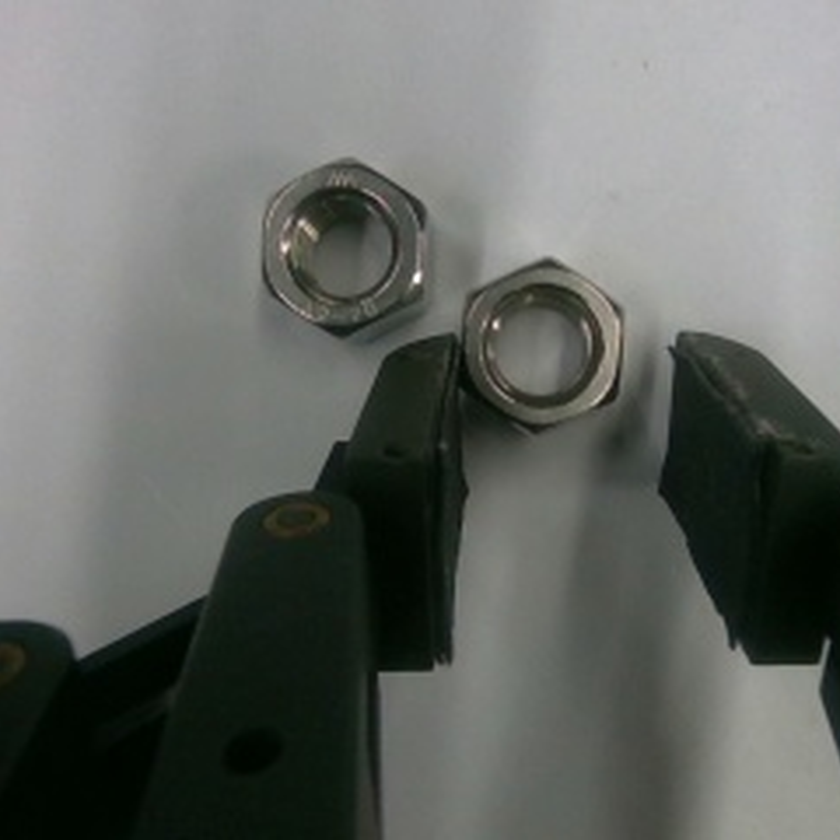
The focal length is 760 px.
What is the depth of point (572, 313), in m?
0.104
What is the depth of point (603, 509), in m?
0.108
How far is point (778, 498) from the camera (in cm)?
7.1
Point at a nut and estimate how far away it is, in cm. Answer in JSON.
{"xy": [341, 194], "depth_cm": 9.8}
